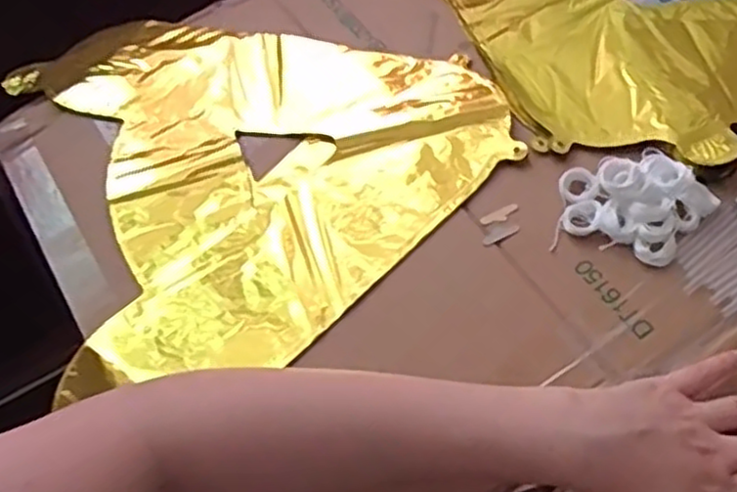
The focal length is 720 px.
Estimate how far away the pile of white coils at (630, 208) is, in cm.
47.9
